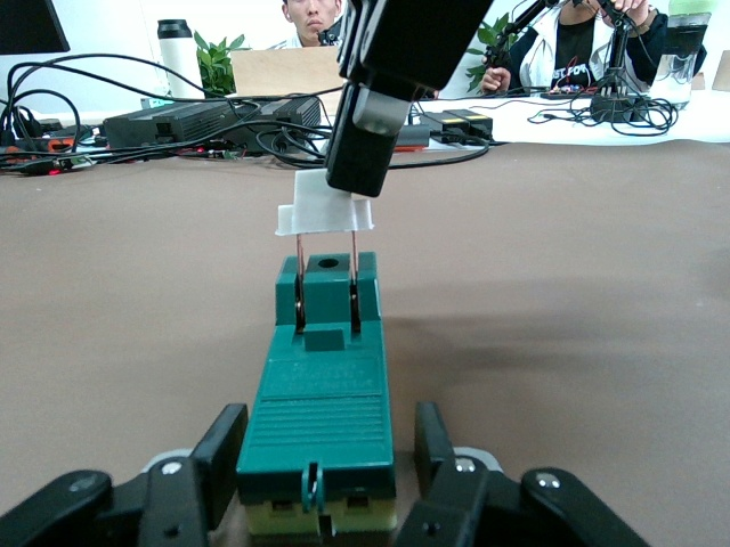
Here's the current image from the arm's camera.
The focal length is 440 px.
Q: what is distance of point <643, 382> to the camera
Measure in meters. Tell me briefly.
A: Estimated at 0.182m.
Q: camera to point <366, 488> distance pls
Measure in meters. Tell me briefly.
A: Approximately 0.119m.
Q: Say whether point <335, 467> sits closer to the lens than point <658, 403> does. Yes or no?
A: yes
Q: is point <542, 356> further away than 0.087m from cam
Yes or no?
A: yes
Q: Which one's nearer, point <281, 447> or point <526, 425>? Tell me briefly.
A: The closer one is point <281, 447>.
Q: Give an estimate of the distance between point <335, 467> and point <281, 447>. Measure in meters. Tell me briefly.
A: The distance is about 0.018m.
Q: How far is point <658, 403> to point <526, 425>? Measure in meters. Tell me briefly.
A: Just about 0.055m.
